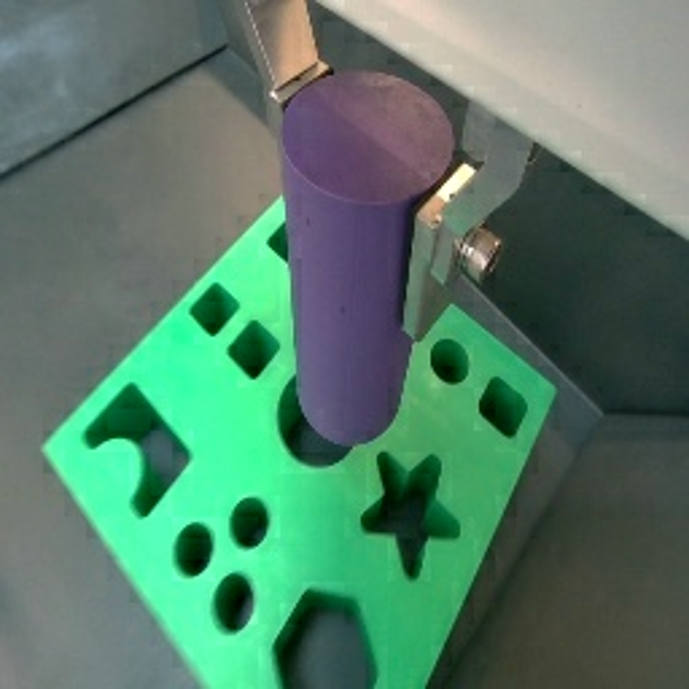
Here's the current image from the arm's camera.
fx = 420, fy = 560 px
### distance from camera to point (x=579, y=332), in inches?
12.1 in

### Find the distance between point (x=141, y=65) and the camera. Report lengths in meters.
0.461 m

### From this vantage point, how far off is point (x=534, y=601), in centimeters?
24.3 cm

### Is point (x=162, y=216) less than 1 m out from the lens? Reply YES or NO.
YES

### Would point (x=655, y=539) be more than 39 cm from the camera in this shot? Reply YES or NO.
NO

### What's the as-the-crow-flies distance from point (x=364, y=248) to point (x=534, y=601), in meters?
0.213 m

